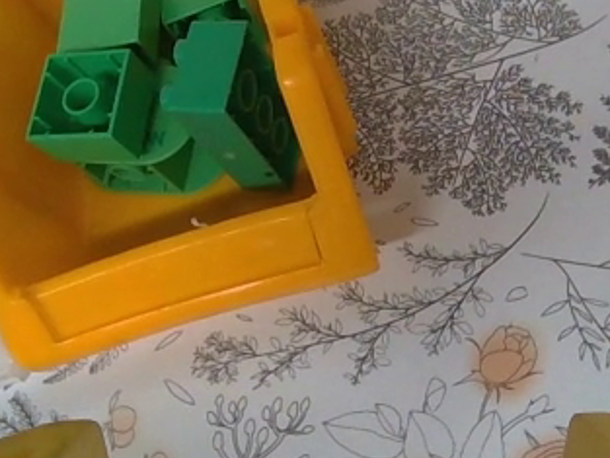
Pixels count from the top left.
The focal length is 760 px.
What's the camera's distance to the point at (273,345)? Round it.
About 26 centimeters from the camera.
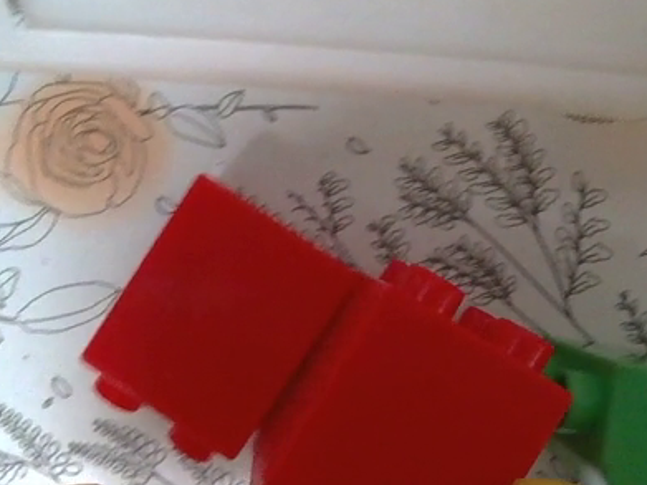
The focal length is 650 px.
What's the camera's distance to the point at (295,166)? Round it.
About 12 centimeters from the camera.
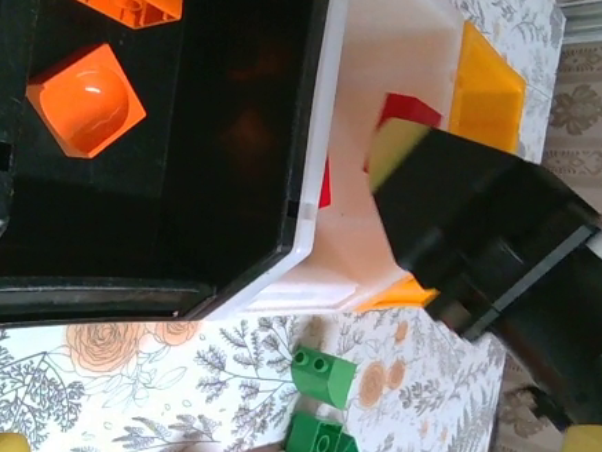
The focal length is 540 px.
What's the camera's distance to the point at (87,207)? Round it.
About 22 centimeters from the camera.
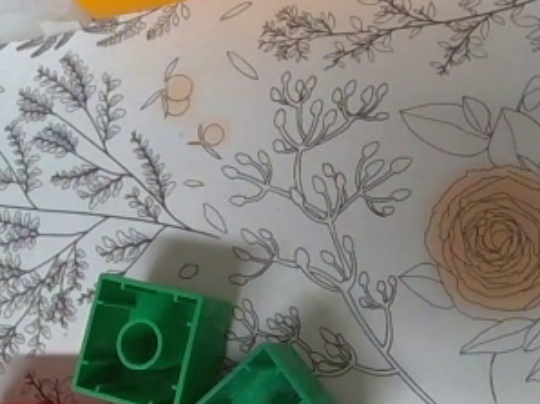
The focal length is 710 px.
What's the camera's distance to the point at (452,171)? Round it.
About 19 centimeters from the camera.
